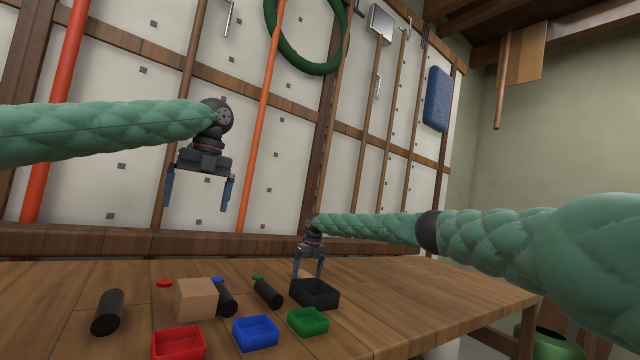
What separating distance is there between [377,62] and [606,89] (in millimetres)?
2317

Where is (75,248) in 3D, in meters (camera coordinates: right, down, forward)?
(-0.799, 0.224, 0.796)

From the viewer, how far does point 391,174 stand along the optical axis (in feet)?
6.390

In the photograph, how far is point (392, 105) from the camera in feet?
6.053

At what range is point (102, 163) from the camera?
934 millimetres

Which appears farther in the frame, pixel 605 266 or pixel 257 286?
pixel 257 286

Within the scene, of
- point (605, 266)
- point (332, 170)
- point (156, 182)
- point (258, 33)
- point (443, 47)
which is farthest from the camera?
point (443, 47)

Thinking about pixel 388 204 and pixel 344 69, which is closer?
pixel 344 69

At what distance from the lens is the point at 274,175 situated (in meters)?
1.354

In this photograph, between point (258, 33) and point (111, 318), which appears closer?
point (111, 318)

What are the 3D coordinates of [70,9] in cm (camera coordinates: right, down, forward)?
(-87.8, -60.0, 85.6)

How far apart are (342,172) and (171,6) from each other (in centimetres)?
121.0

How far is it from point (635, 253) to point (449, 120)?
2.539 m

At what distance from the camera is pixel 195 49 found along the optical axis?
1048 mm

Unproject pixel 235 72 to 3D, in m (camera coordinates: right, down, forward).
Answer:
(-0.419, -0.534, 1.208)

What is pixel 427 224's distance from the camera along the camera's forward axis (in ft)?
1.930

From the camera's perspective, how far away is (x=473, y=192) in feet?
9.846

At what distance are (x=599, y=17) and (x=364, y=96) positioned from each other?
2204mm

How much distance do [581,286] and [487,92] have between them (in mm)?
3652

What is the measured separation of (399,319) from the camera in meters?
0.748

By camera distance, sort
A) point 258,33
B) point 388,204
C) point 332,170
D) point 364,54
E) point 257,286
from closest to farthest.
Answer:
1. point 257,286
2. point 258,33
3. point 332,170
4. point 364,54
5. point 388,204

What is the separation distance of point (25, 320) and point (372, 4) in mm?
2135

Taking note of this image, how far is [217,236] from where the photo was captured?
3.473 feet
